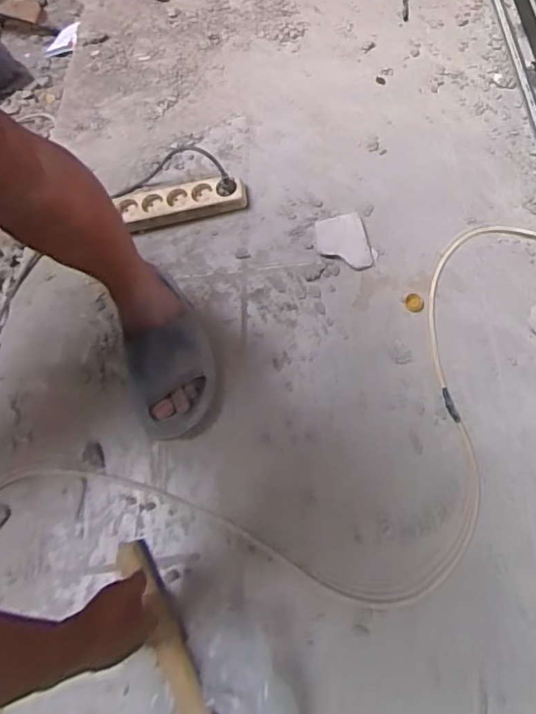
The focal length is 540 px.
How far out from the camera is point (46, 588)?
3.134 feet

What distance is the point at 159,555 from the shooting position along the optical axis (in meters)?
0.916

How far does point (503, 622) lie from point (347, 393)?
0.340 metres

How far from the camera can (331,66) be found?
3.396ft

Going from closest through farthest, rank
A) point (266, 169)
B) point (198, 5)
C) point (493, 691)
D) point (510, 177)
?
point (493, 691) < point (510, 177) < point (266, 169) < point (198, 5)

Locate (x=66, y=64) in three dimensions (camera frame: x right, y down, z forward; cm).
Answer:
(-47.6, -69.0, 122.9)

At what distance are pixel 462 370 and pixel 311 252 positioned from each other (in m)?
0.318

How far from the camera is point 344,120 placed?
3.279ft

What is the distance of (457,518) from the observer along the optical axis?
82.8 centimetres

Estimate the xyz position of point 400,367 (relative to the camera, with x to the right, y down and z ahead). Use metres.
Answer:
(0.214, 0.006, 0.886)

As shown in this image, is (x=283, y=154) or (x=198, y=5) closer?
(x=283, y=154)

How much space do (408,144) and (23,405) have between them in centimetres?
77.8

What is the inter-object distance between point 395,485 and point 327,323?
0.253m

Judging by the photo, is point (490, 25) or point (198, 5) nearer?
point (490, 25)

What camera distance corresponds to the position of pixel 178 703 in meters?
0.858

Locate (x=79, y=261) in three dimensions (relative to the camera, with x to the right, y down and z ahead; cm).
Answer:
(-23.2, -13.6, 74.5)

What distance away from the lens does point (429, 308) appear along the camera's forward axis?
88.8 cm

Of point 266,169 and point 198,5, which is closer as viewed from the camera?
point 266,169

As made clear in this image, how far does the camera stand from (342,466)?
0.886m

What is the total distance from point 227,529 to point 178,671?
15.1 centimetres

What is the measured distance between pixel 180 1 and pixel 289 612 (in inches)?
47.50

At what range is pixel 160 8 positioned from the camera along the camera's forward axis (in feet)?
3.823

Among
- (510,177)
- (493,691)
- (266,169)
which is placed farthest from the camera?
(266,169)
